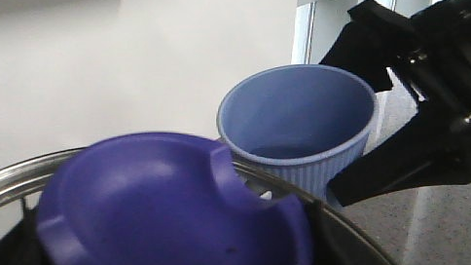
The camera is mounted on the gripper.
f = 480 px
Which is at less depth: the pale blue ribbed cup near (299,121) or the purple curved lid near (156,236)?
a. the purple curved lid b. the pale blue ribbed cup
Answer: a
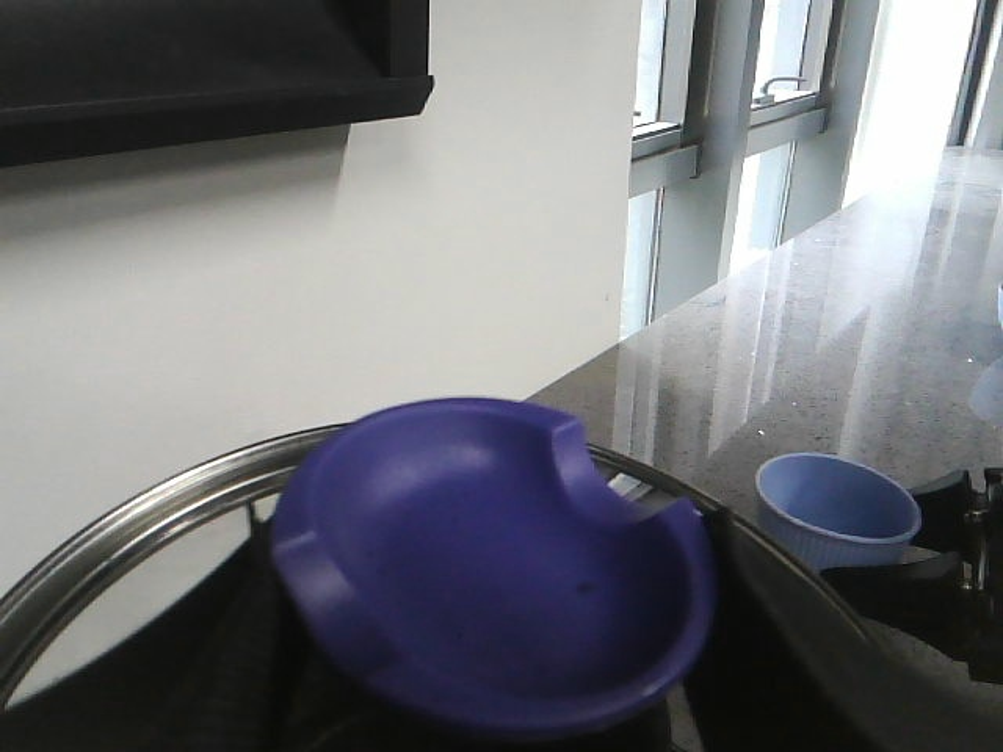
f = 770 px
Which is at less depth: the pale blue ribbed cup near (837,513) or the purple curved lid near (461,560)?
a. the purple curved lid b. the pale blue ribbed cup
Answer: a
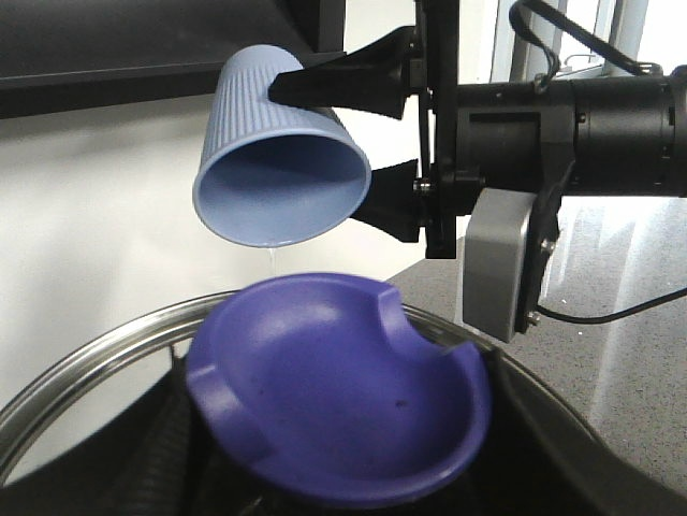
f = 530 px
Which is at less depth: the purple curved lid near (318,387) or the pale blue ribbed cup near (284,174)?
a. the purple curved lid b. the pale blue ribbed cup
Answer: a
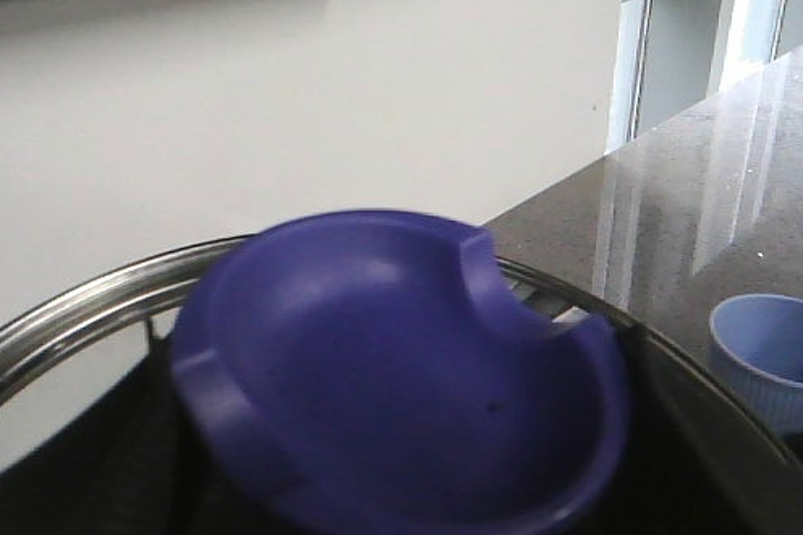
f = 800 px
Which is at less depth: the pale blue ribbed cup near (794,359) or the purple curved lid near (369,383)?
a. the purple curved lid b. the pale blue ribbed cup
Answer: a
